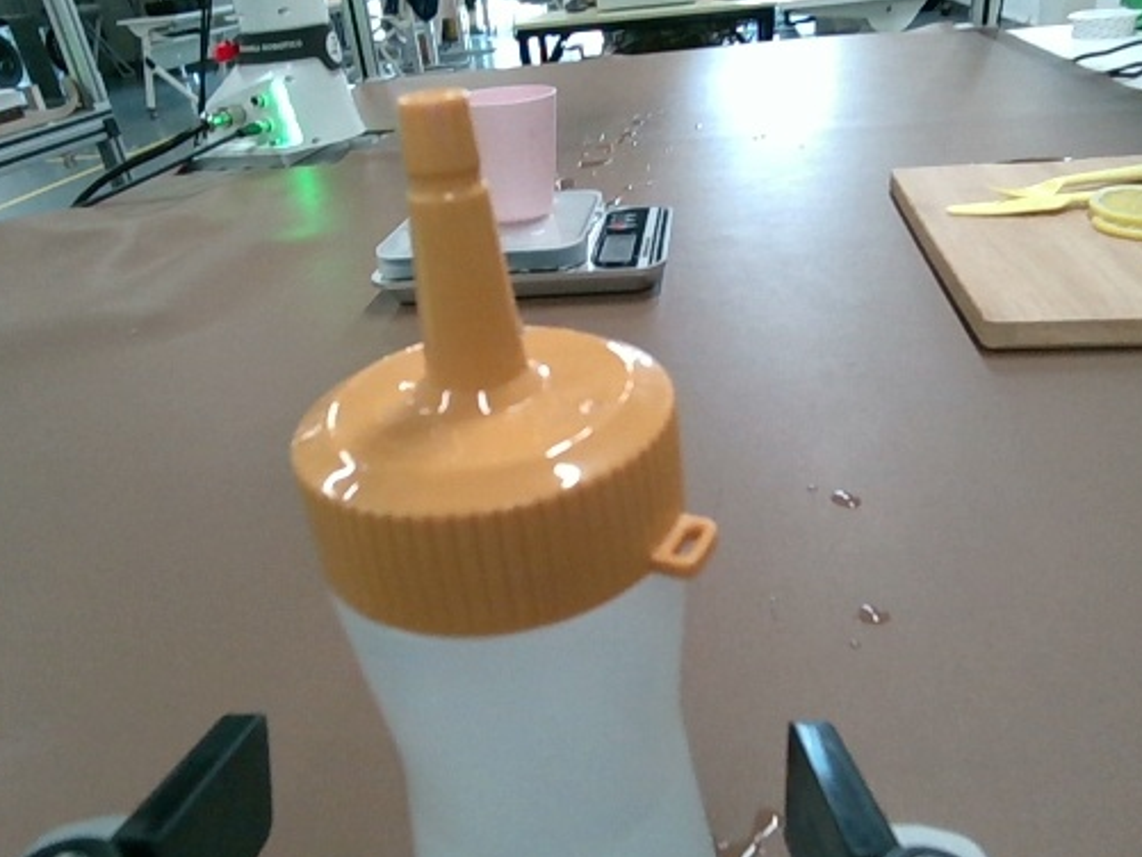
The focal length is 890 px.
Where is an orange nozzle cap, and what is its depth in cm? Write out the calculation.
Pixel: (493, 468)
Edges: (408, 206), (547, 623)
Size in pixels = sqrt((547 - 408)^2 + (623 - 206)^2) = 440 px
Real size ≈ 5.3 cm
Depth = focal length * real size / size in pixels = 890 * 5.3 / 440 = 10.7 cm
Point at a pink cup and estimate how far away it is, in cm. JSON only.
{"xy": [514, 147], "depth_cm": 58.9}
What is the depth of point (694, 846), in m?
0.149
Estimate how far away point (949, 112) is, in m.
0.992
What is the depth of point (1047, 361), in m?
0.448
